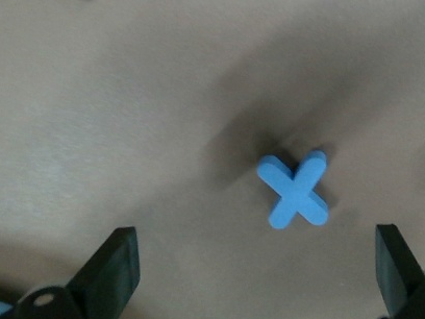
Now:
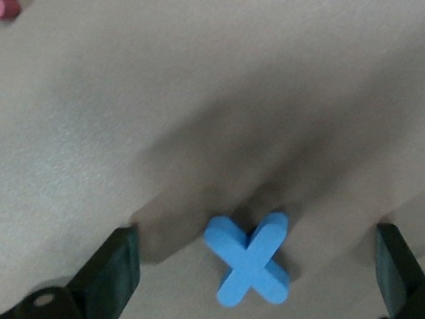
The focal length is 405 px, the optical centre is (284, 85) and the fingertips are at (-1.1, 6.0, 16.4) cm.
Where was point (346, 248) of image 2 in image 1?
[376, 178]
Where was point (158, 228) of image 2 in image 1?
[217, 164]
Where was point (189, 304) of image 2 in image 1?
[245, 227]
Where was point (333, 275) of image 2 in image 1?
[367, 200]
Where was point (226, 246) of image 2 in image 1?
[275, 178]
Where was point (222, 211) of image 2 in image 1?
[270, 150]
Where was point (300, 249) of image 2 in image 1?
[338, 180]
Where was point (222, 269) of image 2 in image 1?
[273, 197]
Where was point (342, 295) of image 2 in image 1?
[374, 217]
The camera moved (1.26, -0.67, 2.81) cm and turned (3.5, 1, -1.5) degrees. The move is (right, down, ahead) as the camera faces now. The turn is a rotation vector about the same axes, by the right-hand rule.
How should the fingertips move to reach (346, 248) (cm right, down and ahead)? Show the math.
Same point in image 1: (376, 178)
Lens distortion: small
Without the rotation = (376, 178) rotated by (-3.5, -1, 1.5) degrees = (367, 206)
Disparity in y = 206 - 248 = -42 px
Pixels from centre = 206 - 85 = 121 px
Depth = (focal length * move down - pixels from centre * move ahead) / disparity = (405 * (-0.67) - 121 * 2.81) / (-42) = (-271.35 - 340.01) / (-42) = -611.36 / (-42) = 14.6 cm
Right of the camera = (x - centre x) * depth / focal length = (346 - 284) * 14.6 / 405 = 2.2 cm
Down from the camera = (y - centre y) * depth / focal length = (248 - 85) * 14.6 / 405 = 5.9 cm
Offset = (right, down, depth) - fingertips = (2.2, 5.9, 14.6) - (-1.1, 6.0, 16.4) = (3.3, -0.1, -1.8) cm
If I closed now, would that point be between the fingertips? maybe
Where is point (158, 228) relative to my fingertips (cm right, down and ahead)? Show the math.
Same point in image 1: (217, 164)
Lens distortion: small
Without the rotation = (217, 164) rotated by (-3.5, -1, 1.5) degrees = (206, 188)
Disparity in x = 206 - 158 = 48 px
Pixels from centre = 206 - 284 = -78 px
Depth = (focal length * move right - pixels from centre * move ahead) / disparity = (405 * 1.26 - (-78) * 2.81) / 48 = (510.3 - (-219.18)) / 48 = 729.48 / 48 = 15.2 cm
Right of the camera = (x - centre x) * depth / focal length = (158 - 284) * 15.2 / 405 = -4.7 cm
Down from the camera = (y - centre y) * depth / focal length = (228 - 85) * 15.2 / 405 = 5.4 cm
Offset = (right, down, depth) - fingertips = (-4.7, 5.4, 15.2) - (-1.1, 6.0, 16.4) = (-3.6, -0.6, -1.2) cm
If I closed now, would that point be between the fingertips? maybe
